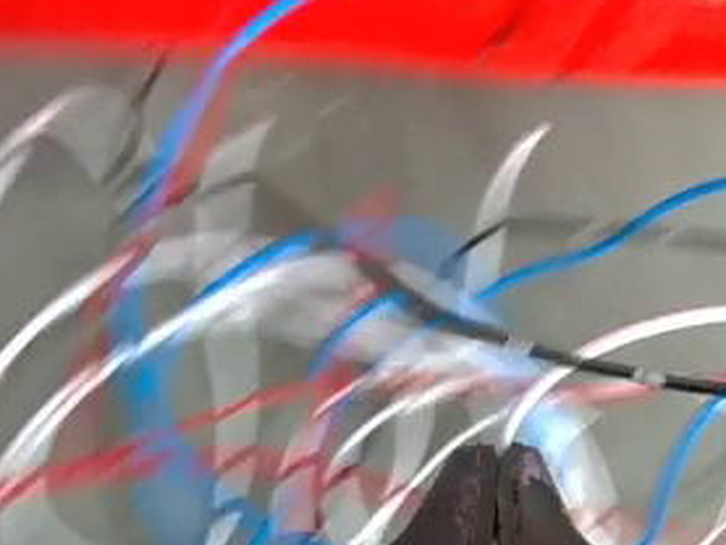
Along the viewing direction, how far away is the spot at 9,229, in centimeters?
It's roughly 19.0 centimeters from the lens.
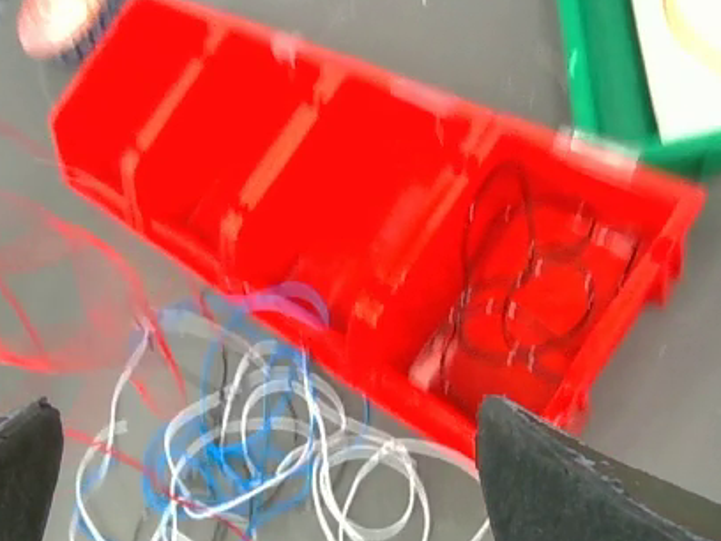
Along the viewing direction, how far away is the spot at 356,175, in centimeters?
It's roughly 52.4 centimeters from the lens.
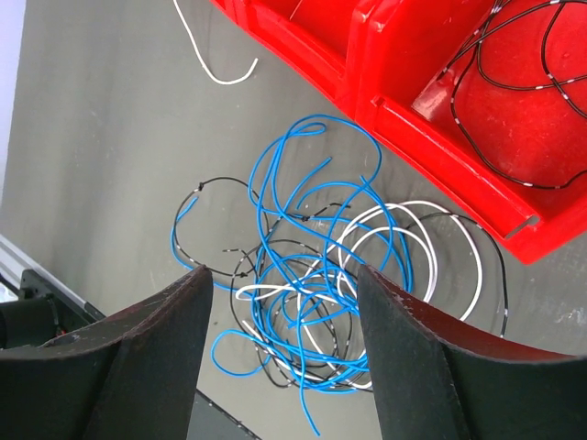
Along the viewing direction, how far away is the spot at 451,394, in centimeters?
It's roughly 6.4 centimeters from the lens.
